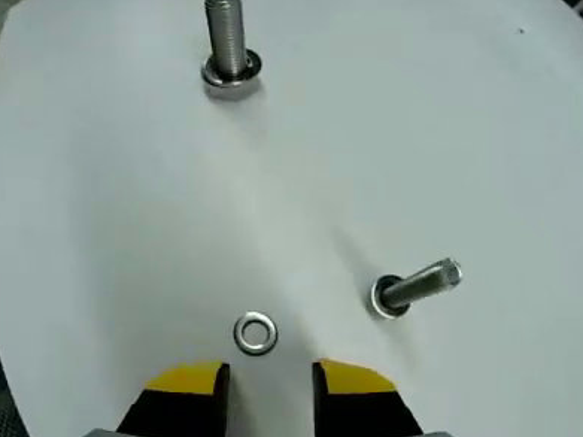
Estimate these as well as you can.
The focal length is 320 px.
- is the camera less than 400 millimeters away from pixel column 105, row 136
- yes
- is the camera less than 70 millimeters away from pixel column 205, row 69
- no
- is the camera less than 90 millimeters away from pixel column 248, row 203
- no
